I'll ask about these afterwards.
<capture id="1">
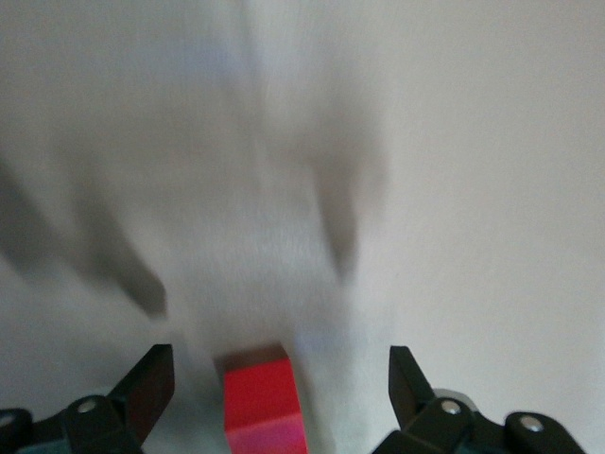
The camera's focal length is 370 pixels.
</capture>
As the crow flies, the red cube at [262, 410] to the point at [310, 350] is 4.3 centimetres.
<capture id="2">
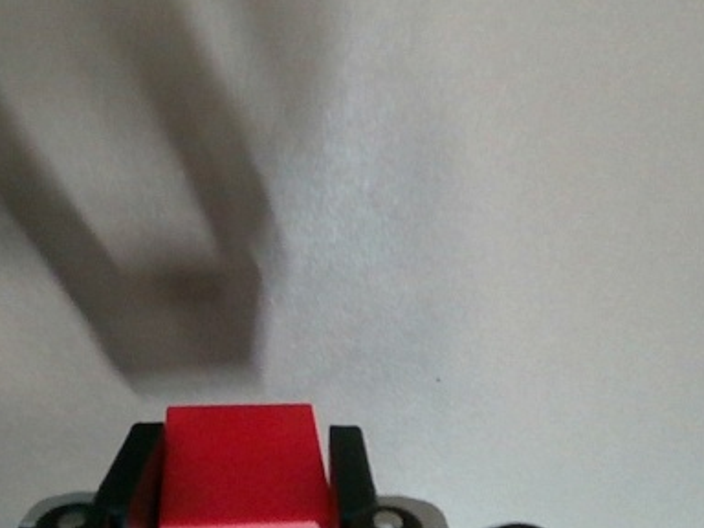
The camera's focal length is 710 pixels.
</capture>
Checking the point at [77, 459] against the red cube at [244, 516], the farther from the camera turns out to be the point at [77, 459].
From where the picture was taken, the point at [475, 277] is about 19.9 centimetres away.
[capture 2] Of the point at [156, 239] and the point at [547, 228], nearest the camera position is the point at [156, 239].
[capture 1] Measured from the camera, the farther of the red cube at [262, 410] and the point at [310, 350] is the point at [310, 350].
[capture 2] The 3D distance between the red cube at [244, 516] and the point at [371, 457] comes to 9.9 centimetres.
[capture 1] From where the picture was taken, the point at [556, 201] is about 17.7 centimetres away.
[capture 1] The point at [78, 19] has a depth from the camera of 11.1 centimetres.
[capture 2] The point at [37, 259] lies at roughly 16.3 centimetres from the camera.
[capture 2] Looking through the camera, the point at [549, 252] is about 19.9 centimetres away.
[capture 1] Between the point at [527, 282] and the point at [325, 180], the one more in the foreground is the point at [325, 180].
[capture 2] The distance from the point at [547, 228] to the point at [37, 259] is 13.1 centimetres.
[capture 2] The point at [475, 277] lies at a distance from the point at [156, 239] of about 8.7 centimetres.
